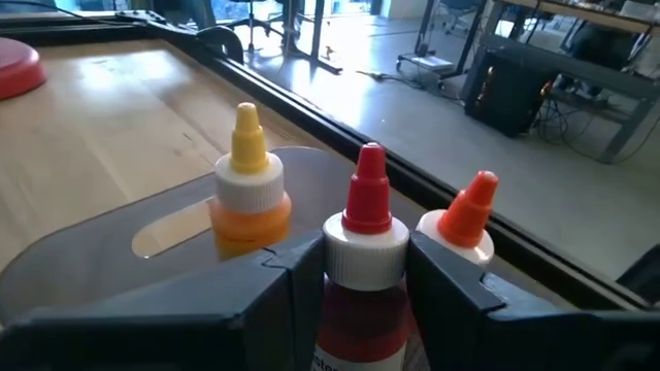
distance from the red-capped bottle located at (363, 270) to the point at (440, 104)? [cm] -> 285.1
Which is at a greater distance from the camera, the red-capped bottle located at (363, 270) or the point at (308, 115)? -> point at (308, 115)
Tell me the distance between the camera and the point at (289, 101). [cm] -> 38.6
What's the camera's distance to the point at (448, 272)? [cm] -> 7.4
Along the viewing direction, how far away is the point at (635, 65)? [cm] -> 247.0
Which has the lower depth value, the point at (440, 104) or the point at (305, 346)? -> point at (305, 346)
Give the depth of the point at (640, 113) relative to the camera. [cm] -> 217.5
